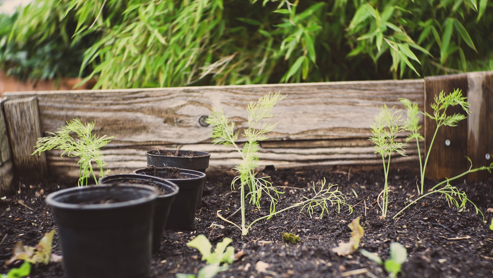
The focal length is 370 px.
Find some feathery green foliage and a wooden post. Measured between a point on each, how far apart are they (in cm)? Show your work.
Feathery green foliage: at (411, 124), depth ≈ 58.4 cm
Wooden post: at (445, 136), depth ≈ 67.3 cm
Offset across the image ≈ 10.2 cm
Depth offset = 67.3 − 58.4 = 8.9 cm
Total distance = √(offset across the image² + depth offset²) = √(10.2² + 8.9²) = 13.5 cm
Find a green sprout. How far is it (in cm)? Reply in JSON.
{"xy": [252, 161], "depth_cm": 59.0}
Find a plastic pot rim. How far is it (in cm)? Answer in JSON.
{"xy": [100, 206], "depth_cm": 33.9}
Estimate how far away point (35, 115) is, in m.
0.69
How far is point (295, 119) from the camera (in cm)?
71.5
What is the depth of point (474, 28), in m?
0.73
